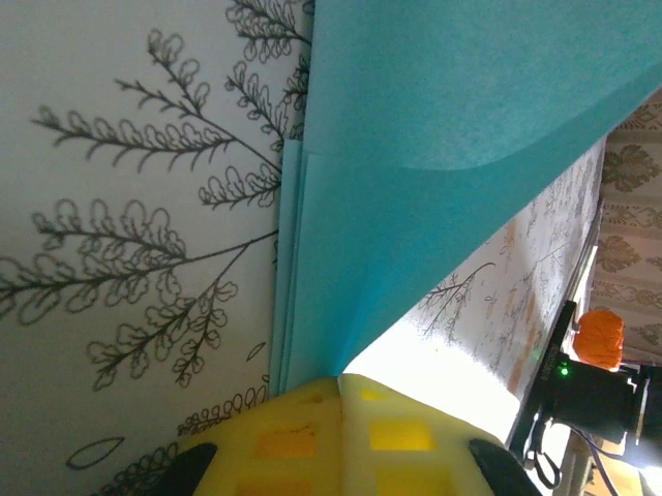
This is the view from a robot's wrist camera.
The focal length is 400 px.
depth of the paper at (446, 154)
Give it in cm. About 8.1 centimeters
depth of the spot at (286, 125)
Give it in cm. About 7.3 centimeters
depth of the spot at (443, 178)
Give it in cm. About 8.2 centimeters
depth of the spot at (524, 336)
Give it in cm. About 29.0 centimeters
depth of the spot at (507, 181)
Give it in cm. About 8.7 centimeters
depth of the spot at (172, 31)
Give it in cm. About 5.4 centimeters
